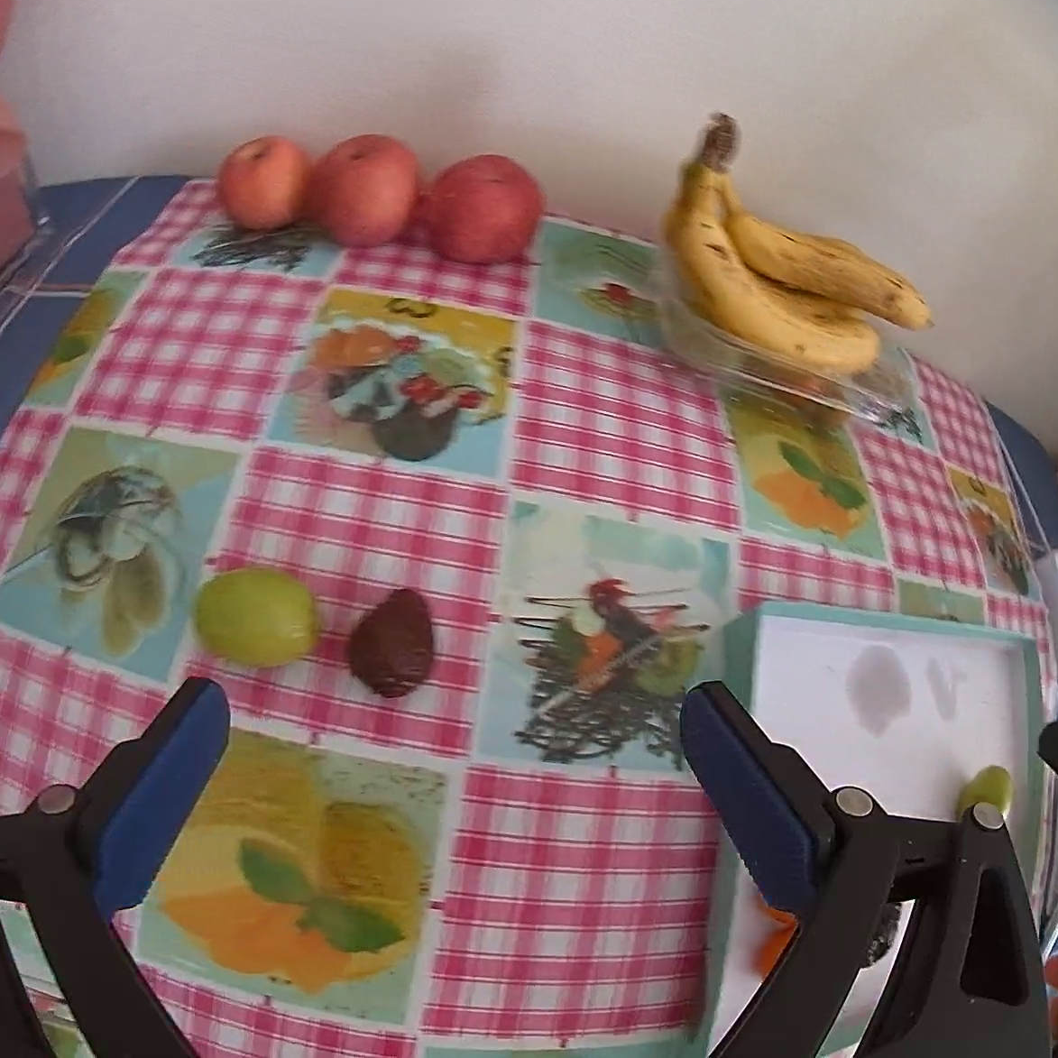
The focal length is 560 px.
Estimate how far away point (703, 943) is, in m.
0.18
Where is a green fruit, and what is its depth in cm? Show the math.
Location: (257, 616)
Edges: (256, 567), (256, 667)
Span in pixels = 667 - 567 = 100 px
Real span ≈ 3.8 cm
Distance from the camera = focal length · real span / span in pixels = 560 · 3.8 / 100 = 21.3 cm
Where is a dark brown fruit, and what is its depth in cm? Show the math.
Location: (392, 644)
Edges: (358, 678), (430, 618)
Span in pixels = √((430 - 358)² + (678 - 618)²) = 94 px
Real span ≈ 3.6 cm
Distance from the camera = focal length · real span / span in pixels = 560 · 3.6 / 94 = 21.4 cm
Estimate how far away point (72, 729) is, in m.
0.19
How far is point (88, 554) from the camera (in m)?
0.23
